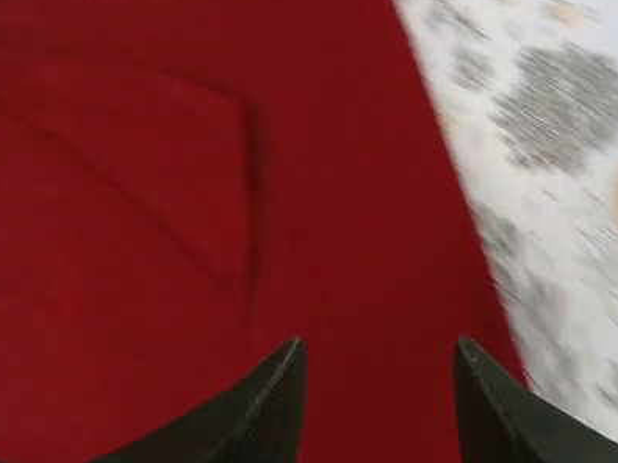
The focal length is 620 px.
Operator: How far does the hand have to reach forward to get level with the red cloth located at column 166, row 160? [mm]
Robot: Approximately 145 mm.
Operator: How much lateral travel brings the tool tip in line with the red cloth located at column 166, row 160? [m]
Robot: Left by 0.102 m.
